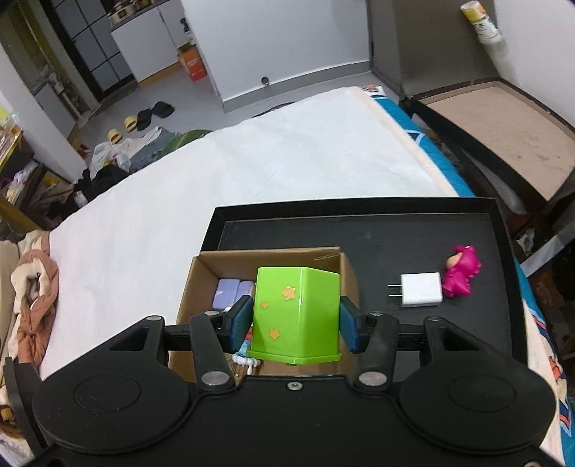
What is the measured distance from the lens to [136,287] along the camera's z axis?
15.36 inches

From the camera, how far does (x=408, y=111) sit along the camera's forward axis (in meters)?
0.612

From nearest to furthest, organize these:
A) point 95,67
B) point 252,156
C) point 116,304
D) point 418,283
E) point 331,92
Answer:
1. point 418,283
2. point 116,304
3. point 252,156
4. point 331,92
5. point 95,67

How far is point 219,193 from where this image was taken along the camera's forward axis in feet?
1.488

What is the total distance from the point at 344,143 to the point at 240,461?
18.58 inches

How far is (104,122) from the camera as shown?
1899mm

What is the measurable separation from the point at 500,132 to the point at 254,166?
0.541 metres

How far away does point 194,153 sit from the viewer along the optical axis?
1.725 ft

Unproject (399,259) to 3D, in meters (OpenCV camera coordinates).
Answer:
(0.135, 0.029, 0.328)

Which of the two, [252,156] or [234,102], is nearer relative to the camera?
[252,156]

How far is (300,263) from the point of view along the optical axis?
0.256m

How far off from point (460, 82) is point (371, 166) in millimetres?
492

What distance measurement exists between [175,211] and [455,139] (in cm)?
55.3

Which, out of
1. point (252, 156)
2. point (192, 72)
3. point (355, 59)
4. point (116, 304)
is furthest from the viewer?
point (192, 72)

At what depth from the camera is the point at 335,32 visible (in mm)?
1173

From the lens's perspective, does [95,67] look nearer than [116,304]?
No

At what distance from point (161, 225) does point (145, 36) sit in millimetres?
2454

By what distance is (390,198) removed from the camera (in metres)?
0.338

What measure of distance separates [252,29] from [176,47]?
1.380 m

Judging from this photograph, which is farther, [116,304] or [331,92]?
[331,92]

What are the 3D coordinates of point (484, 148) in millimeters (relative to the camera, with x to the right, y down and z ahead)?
(337, -157, 369)

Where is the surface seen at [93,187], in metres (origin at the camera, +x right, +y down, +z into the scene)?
(-1.101, -0.269, 1.139)

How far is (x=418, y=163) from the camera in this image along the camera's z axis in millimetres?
391
